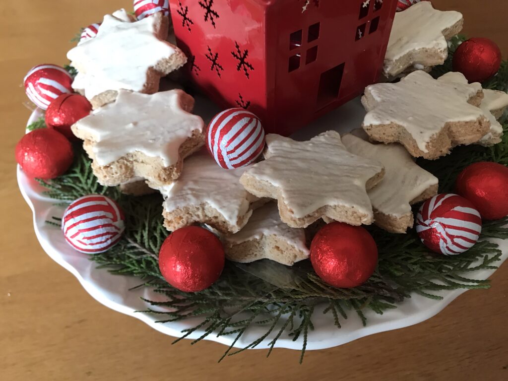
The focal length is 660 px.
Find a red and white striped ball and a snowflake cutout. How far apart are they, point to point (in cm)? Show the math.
Red and white striped ball: pixel (448, 224), depth ≈ 28.6 cm
Snowflake cutout: pixel (242, 60), depth ≈ 29.2 cm
Gap across the image ≈ 11.5 cm
Depth gap = 29.2 - 28.6 = 0.6 cm
Total distance = sqrt(gap across the image^2 + depth gap^2) = sqrt(11.5^2 + 0.6^2) = 11.5 cm
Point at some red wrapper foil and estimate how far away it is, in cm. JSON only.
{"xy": [344, 255], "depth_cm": 27.0}
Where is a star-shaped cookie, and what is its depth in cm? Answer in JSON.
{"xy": [315, 180], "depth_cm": 28.0}
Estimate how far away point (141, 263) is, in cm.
30.7
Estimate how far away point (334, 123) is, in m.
0.35
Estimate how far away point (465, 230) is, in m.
0.29
